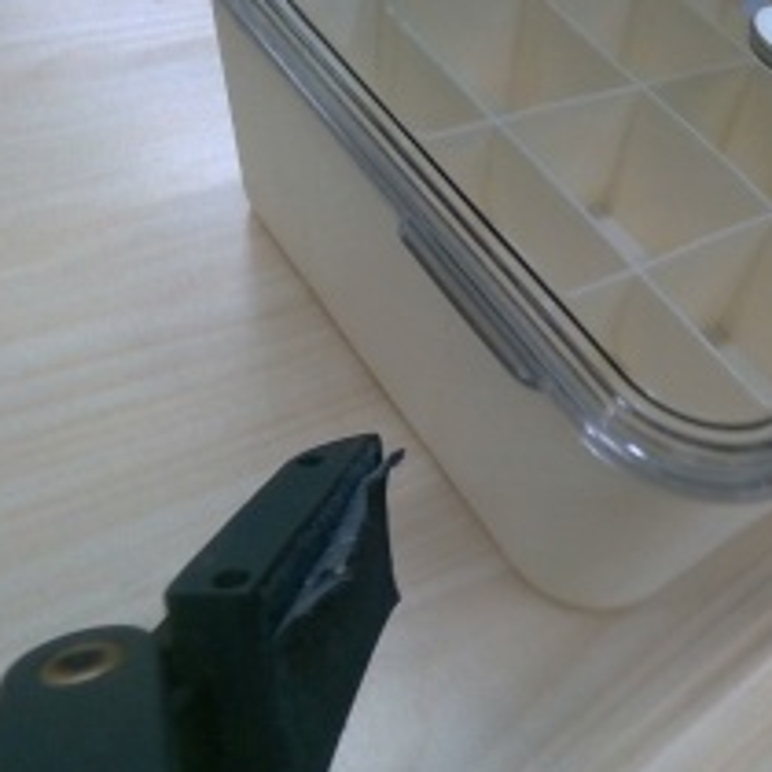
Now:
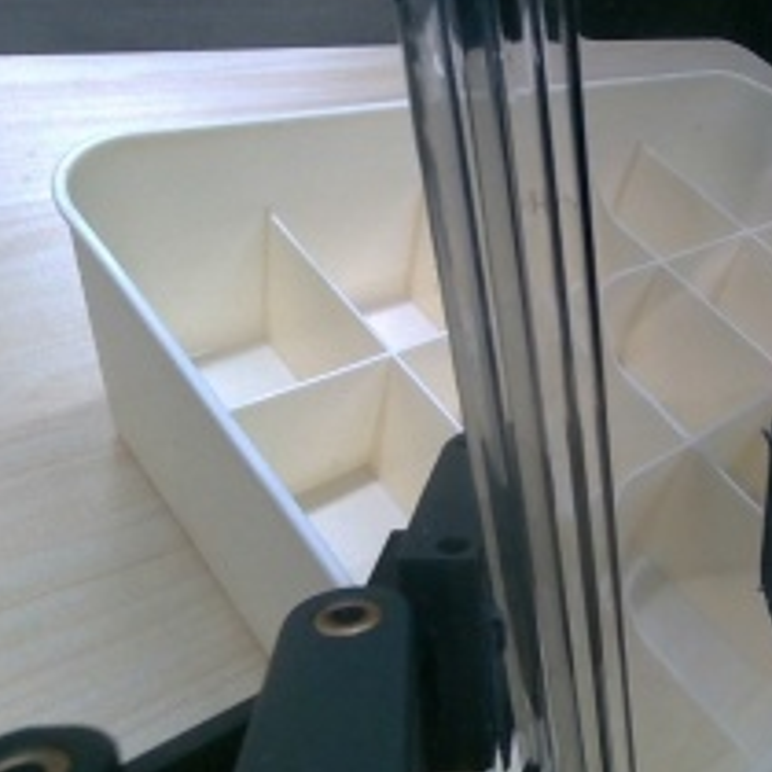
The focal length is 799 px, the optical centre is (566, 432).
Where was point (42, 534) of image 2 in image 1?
[190, 287]
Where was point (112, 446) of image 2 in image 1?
[245, 221]
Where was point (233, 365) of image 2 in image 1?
hidden
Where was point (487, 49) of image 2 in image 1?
moved
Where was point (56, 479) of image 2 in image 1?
[200, 244]
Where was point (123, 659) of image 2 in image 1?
[262, 387]
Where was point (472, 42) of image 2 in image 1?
moved
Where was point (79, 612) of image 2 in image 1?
[224, 348]
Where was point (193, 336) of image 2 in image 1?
hidden
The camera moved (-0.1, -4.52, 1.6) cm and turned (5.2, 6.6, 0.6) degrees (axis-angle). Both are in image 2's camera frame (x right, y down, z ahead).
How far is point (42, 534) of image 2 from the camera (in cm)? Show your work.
Same point in image 1: (190, 287)
Lens distortion: small
Corrected for the turn = (190, 287) rotated by (-5.2, -6.6, -0.6) degrees = (75, 359)
Parallax in y = 359 − 534 = -175 px
Pixels from centre = 359 − 432 = -73 px
Depth = (focal length × move down − pixels from centre × move ahead) ÷ parallax = (799 × (-4.52) − (-73) × 1.6) ÷ (-175) = (-3611.48 − (-116.8)) ÷ (-175) = -3494.68 ÷ (-175) = 20.0 cm
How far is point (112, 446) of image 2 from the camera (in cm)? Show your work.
Same point in image 1: (245, 221)
Lens distortion: small
Corrected for the turn = (245, 221) rotated by (-5.2, -6.6, -0.6) degrees = (138, 292)
Parallax in y = 292 − 446 = -154 px
Pixels from centre = 292 − 432 = -140 px
Depth = (focal length × move down − pixels from centre × move ahead) ÷ parallax = (799 × (-4.52) − (-140) × 1.6) ÷ (-154) = (-3611.48 − (-224)) ÷ (-154) = -3387.48 ÷ (-154) = 22.0 cm
